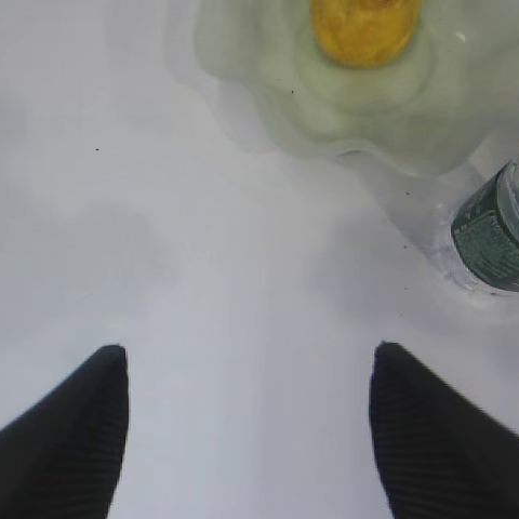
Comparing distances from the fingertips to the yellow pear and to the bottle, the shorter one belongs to the bottle.
